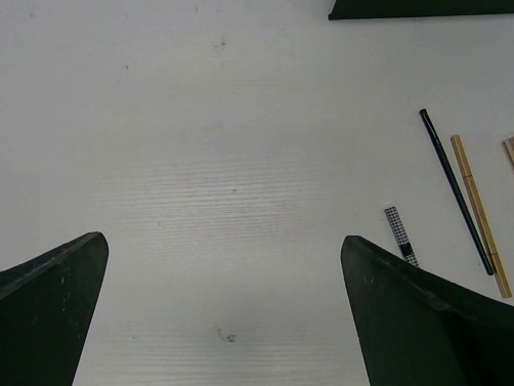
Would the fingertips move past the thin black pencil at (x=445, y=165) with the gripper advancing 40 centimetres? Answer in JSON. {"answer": true}
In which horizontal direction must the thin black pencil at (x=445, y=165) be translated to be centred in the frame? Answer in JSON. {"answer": "left"}
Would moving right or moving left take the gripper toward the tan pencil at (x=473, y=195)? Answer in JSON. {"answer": "right"}
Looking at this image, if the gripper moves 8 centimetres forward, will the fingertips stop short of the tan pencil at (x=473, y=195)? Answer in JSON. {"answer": true}
